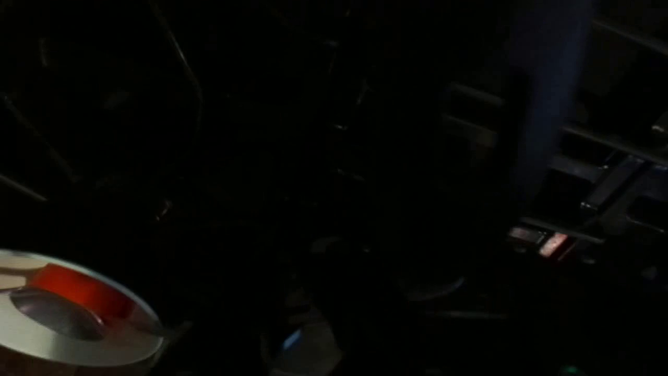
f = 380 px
The spot at pixel (15, 263) lies at roughly 0.208 metres from the camera.
The direct distance between the spot at pixel (634, 175) and the spot at pixel (15, 263) works out to 0.376 metres.
The distance separating the spot at pixel (76, 320) and the spot at pixel (160, 327) is roughly 0.061 metres.
Relative to the camera, the spot at pixel (76, 320) sits at a depth of 0.231 metres.
The range from the camera to the spot at pixel (634, 175) is 0.253 metres.
Comparing the spot at pixel (21, 319) and the spot at pixel (637, 196), the smaller distance from the camera belongs to the spot at pixel (21, 319).
From where the picture was taken, the spot at pixel (160, 327) is about 0.214 metres away.
Along the camera's viewing axis, the spot at pixel (35, 291) is 0.216 metres out.
